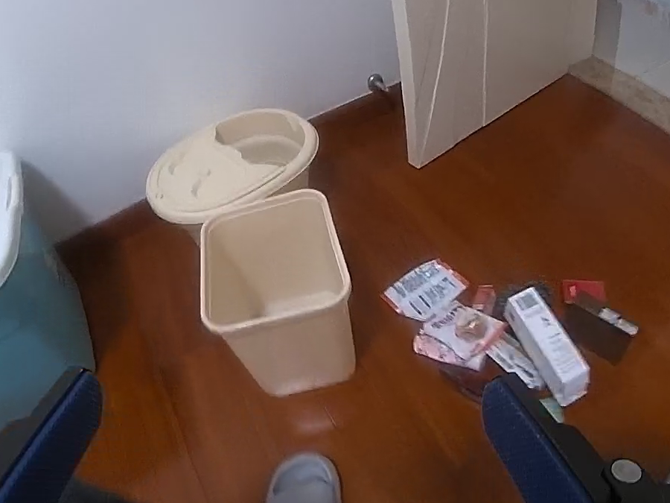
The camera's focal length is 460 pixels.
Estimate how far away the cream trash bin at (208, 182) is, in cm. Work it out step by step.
Actual size ≈ 36.7 cm
Opposite edges: (153, 207), (314, 128)
Apparent size = √((314 - 153)² + (207 - 128)²) = 179 px
Distance from the camera = focal length · actual size / apparent size = 460 · 36.7 / 179 = 94.3 cm
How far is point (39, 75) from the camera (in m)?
0.80
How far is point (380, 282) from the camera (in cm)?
88.0
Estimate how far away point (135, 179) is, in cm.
106.1
